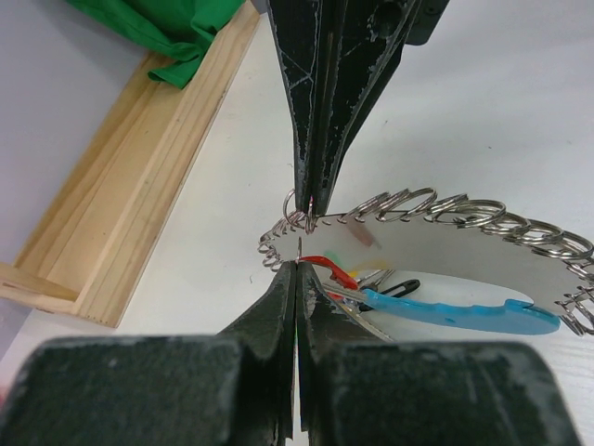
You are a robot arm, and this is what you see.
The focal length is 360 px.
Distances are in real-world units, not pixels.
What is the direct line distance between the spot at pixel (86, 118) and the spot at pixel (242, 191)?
around 39 cm
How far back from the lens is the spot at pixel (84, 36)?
around 62 cm
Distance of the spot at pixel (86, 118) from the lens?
around 63 cm
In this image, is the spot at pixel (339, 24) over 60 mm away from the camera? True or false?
true
